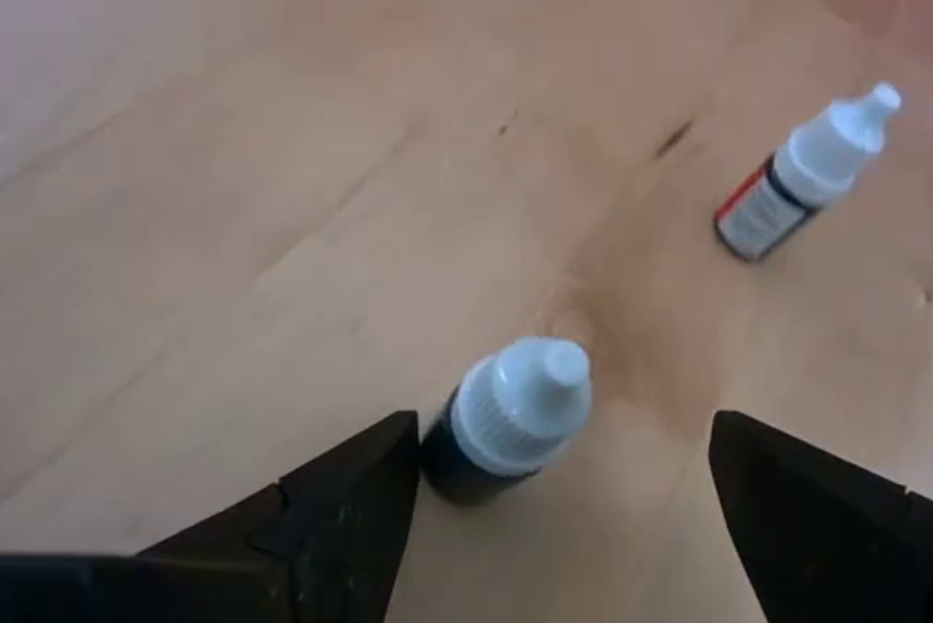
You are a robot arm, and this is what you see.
How much should the claw move across and up or down to aim at the small bottle at pixel <807, 172> (cm)?
Right by 6.0 cm and up by 4.5 cm.
Please estimate how far the small bottle at pixel <807, 172> lies ahead of the gripper tips along its pointing axis. Report lengths in cm.
Roughly 3.8 cm.
